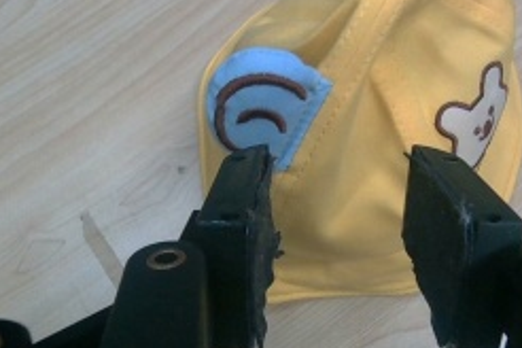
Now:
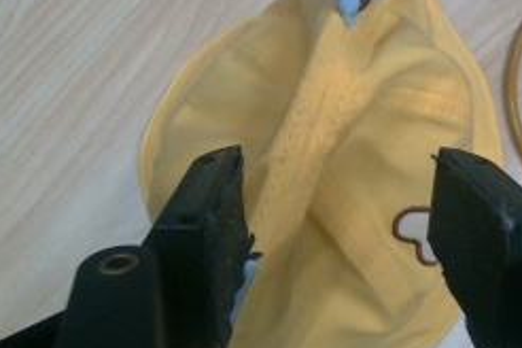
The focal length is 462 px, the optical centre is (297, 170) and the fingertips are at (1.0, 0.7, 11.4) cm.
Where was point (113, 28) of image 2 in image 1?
out of view
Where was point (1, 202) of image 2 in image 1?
[64, 104]
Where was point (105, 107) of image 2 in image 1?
[176, 41]
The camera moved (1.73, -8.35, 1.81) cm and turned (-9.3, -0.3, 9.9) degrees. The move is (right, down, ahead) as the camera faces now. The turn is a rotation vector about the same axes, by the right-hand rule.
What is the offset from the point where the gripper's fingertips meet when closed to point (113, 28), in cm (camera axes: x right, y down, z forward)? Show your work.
In image 1: out of view, so can't triangulate
Depth by eye ≈ 28.7 cm
Right of the camera = (x - centre x) * depth / focal length = (113 - 297) * 28.7 / 462 = -11.4 cm
Down from the camera = (y - centre y) * depth / focal length = (28 - 170) * 28.7 / 462 = -8.8 cm
From the fingertips = (right, down, depth) - fingertips = (-11.4, -8.8, 28.7) - (1.0, 0.7, 11.4) = (-12.4, -9.5, 17.3) cm
If I closed now, would that point be between the fingertips? no
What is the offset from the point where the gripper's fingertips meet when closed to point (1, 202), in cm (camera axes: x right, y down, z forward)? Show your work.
In image 1: (64, 104)
Lens distortion: small
With the camera's turn undone = (64, 104) rotated by (9.3, 0.3, -9.9) degrees = (45, 68)
Disparity in y = 68 - 202 = -134 px
Pixels from centre = 68 - 170 = -102 px
Depth = (focal length * move down - pixels from centre * move ahead) / disparity = (462 * (-8.35) - (-102) * 1.81) / (-134) = (-3857.7 - (-184.62)) / (-134) = -3673.08 / (-134) = 27.4 cm
Right of the camera ≈ -17.7 cm
Down from the camera ≈ 1.9 cm
From the fingertips = (right, down, depth) - fingertips = (-17.7, 1.9, 27.4) - (1.0, 0.7, 11.4) = (-18.7, 1.2, 16.0) cm
If I closed now, would that point be between the fingertips? no
